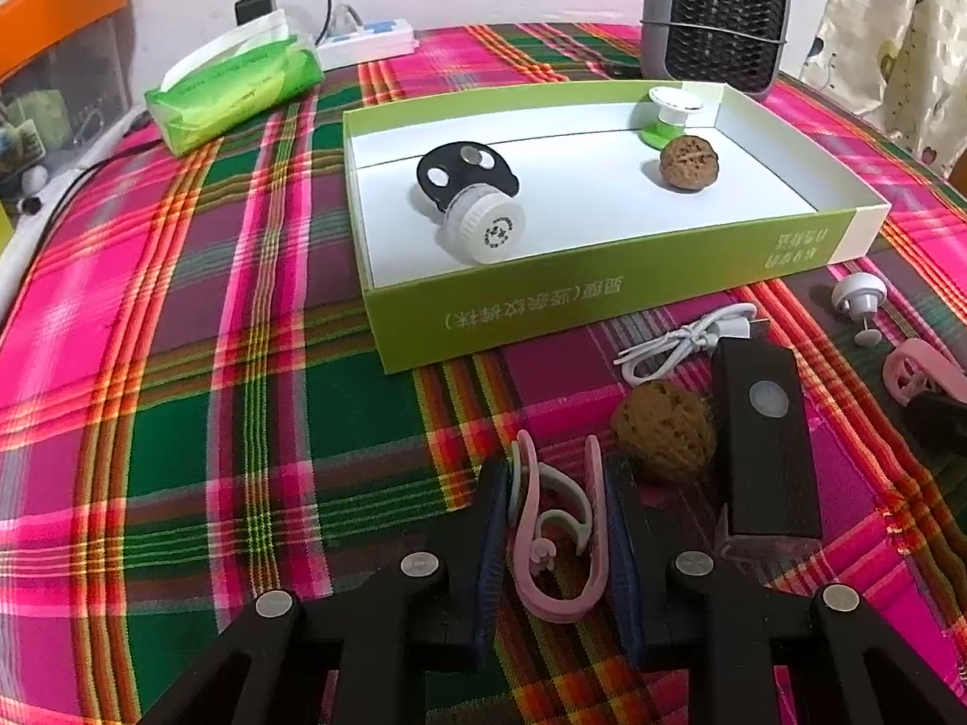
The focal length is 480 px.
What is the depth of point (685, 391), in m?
0.126
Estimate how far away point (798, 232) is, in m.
0.174
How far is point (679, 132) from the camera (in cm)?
26.0
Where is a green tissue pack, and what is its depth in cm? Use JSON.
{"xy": [236, 86], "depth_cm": 26.2}
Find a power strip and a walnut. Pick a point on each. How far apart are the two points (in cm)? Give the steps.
Power strip: at (366, 38), depth ≈ 36.0 cm
Walnut: at (664, 431), depth ≈ 11.9 cm
Difference across the image ≈ 37.0 cm
Depth difference = 36.0 − 11.9 = 24.1 cm
Total distance = √(difference across the image² + depth difference²) = √(37.0² + 24.1²) = 44.2 cm
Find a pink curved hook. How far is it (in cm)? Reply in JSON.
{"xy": [554, 553], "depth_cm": 10.9}
